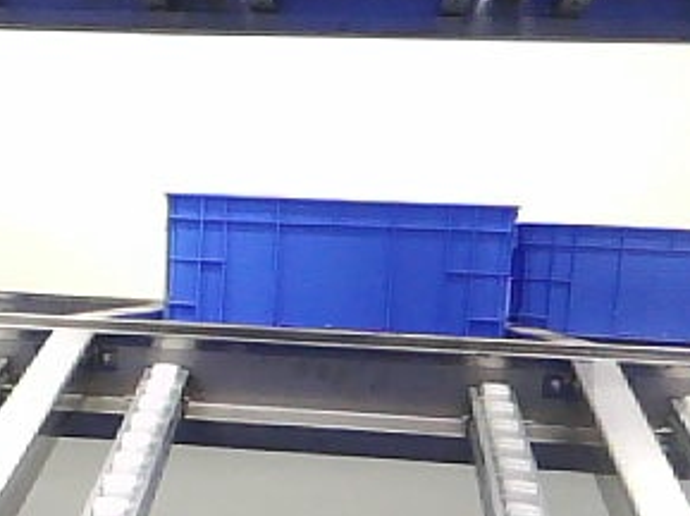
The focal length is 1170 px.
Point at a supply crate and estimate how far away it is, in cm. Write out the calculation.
Pixel: (423, 268)
Opposite edges: (170, 258), (509, 271)
Size in pixels = sqrt((509 - 170)**2 + (271 - 258)**2) = 339 px
Actual size ~ 38.9 cm
Distance from the camera = focal length * actual size / size in pixels = 1170 * 38.9 / 339 = 134.3 cm
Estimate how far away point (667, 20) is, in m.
1.705
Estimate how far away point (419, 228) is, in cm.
133.4
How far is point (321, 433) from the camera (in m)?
1.045
